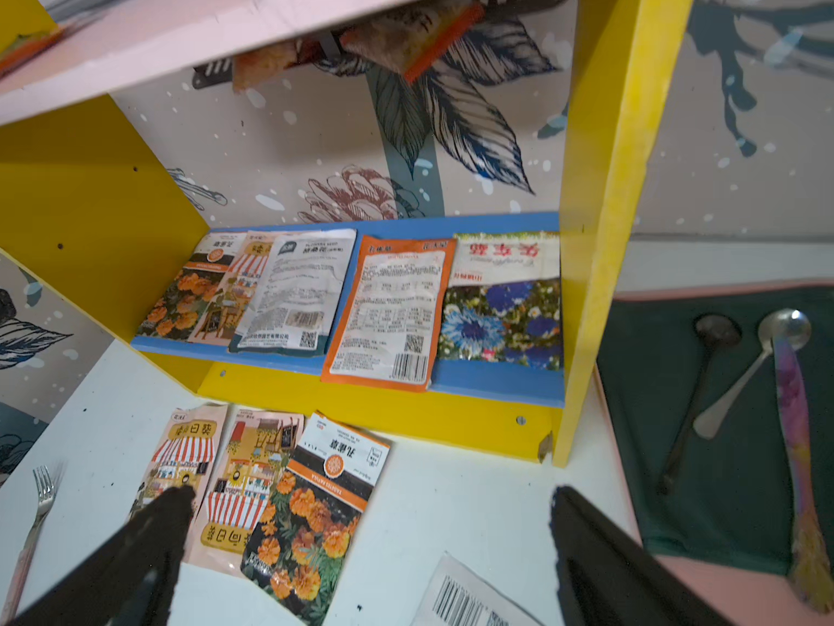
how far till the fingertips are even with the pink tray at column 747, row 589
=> 98 mm
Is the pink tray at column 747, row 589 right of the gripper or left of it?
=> Right
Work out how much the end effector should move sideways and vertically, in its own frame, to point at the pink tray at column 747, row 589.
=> Right 293 mm, down 228 mm
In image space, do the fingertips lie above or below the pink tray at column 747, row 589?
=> Above
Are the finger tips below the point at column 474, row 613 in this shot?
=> No
